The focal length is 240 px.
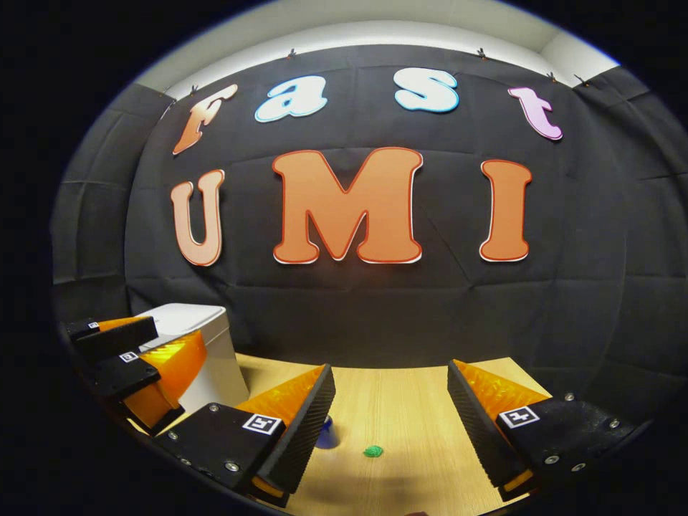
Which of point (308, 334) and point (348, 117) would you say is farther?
point (308, 334)

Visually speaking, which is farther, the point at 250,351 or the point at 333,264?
the point at 250,351

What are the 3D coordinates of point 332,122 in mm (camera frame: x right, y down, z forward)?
(-44, -389, 497)

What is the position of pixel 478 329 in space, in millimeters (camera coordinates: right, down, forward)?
(363, 225, 528)

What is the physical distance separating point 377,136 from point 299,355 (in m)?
0.715

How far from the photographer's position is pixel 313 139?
50.6 cm

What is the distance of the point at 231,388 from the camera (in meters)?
0.390

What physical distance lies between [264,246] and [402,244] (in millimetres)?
338

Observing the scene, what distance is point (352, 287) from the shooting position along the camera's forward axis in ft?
1.807

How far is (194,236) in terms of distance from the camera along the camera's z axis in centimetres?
59.3

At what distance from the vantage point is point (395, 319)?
556 millimetres

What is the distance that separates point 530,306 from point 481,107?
67.8 centimetres

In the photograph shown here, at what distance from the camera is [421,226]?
497mm

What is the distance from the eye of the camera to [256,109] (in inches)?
20.78

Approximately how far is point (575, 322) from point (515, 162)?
0.621m

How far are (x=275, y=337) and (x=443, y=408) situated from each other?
1.655 ft

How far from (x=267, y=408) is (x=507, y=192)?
0.635 meters

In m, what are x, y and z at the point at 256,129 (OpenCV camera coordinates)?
(-0.268, -0.410, 0.529)

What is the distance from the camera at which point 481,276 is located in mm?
498

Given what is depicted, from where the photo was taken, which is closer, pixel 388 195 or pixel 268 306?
pixel 388 195

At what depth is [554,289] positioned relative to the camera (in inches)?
18.12
